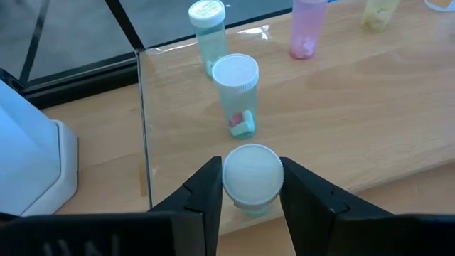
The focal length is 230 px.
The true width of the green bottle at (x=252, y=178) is 3 cm.
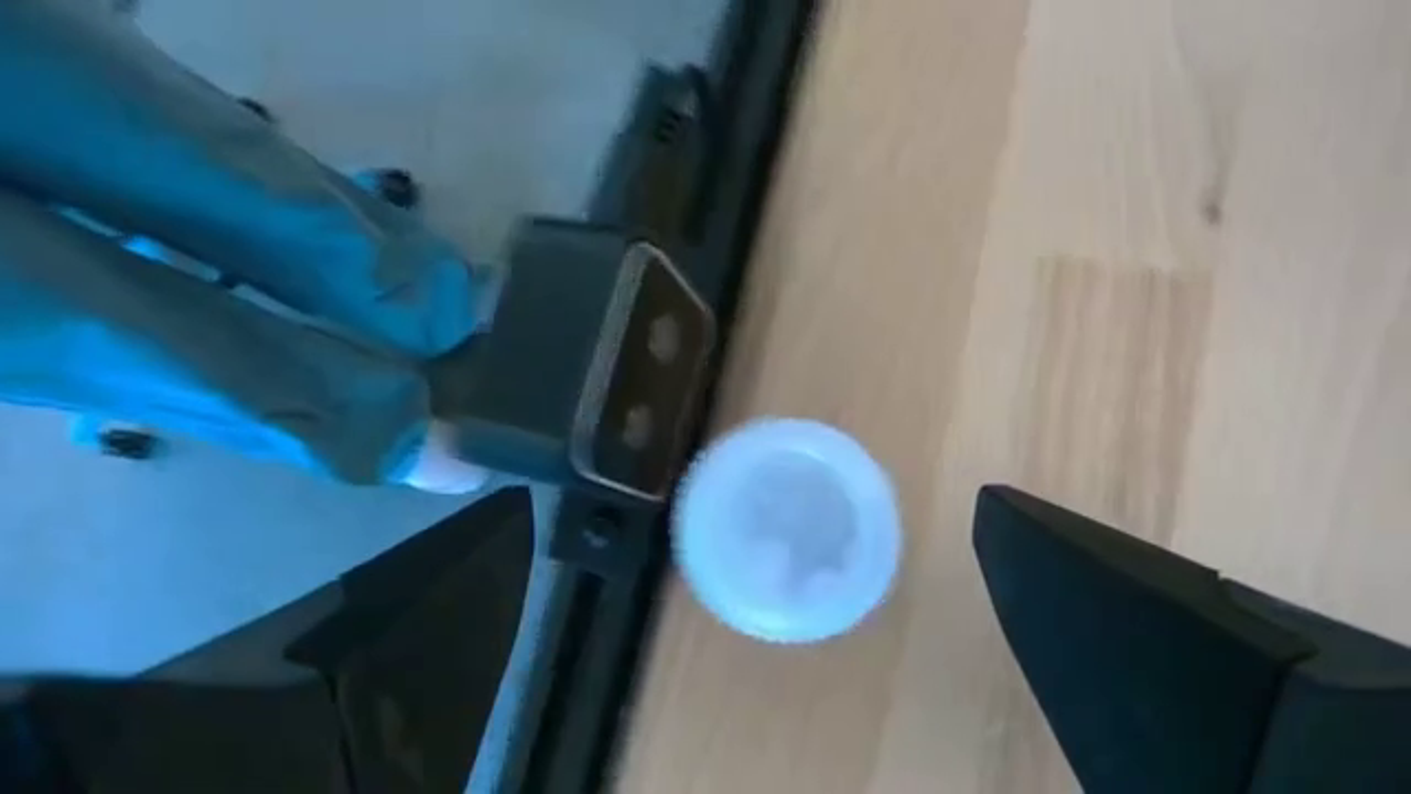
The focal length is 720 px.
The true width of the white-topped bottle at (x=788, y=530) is 3 cm.
